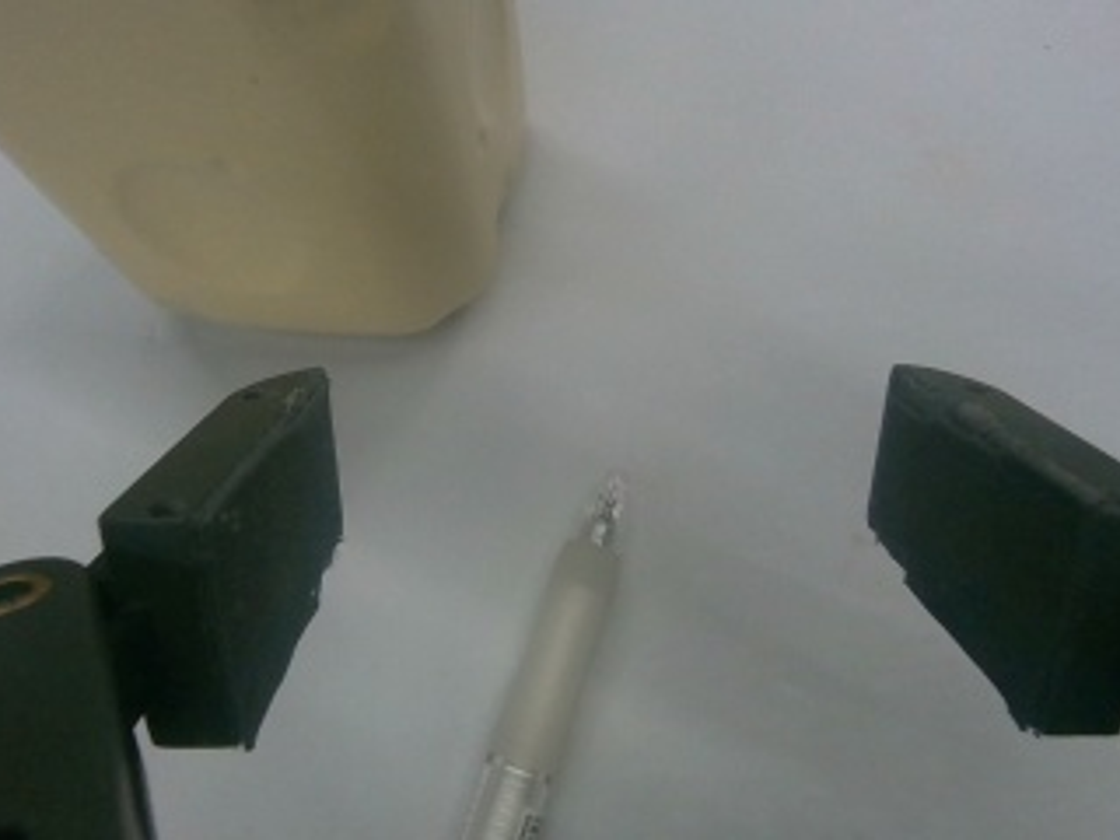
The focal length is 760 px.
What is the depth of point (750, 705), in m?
0.131
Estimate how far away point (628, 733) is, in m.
0.131
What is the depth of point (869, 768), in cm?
12.5
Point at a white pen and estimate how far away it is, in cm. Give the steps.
Pixel: (523, 757)
Edge pixels: (526, 653), (586, 672)
Size in pixels = √((586 - 526)² + (672 - 653)²) = 63 px
Physical size ≈ 1.1 cm
Distance from the camera = focal length × physical size / size in pixels = 760 × 1.1 / 63 = 13.3 cm
